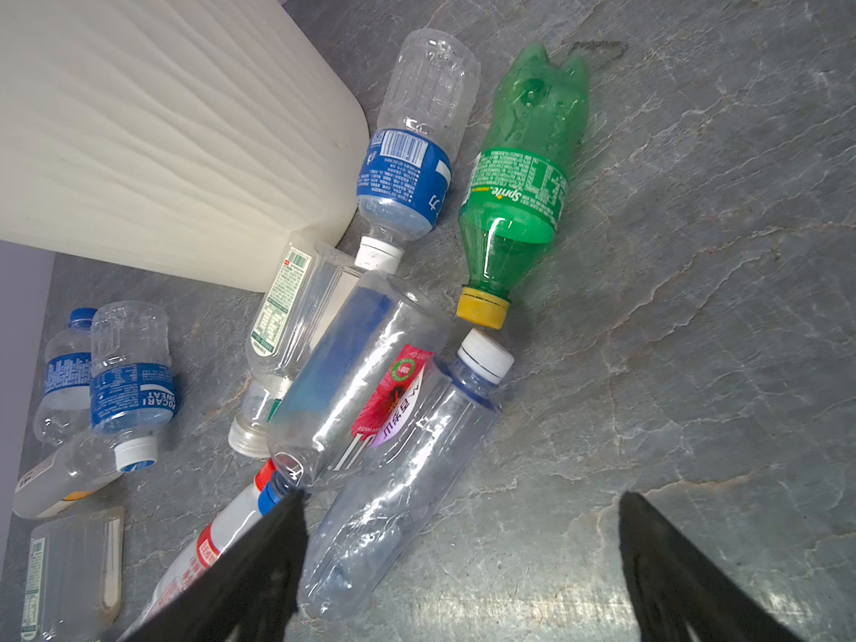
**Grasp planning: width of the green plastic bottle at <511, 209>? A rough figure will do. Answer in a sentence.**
The breadth of the green plastic bottle at <511, 209> is about 2 inches.

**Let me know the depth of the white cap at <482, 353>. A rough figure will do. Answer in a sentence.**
In this image, the depth of the white cap at <482, 353> is roughly 8 inches.

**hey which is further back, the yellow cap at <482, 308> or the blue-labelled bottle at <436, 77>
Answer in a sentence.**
Comparing the blue-labelled bottle at <436, 77> and the yellow cap at <482, 308>, the more distant object is the blue-labelled bottle.

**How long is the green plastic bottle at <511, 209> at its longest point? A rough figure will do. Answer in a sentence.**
Measured end to end, the green plastic bottle at <511, 209> is approximately 6 inches.

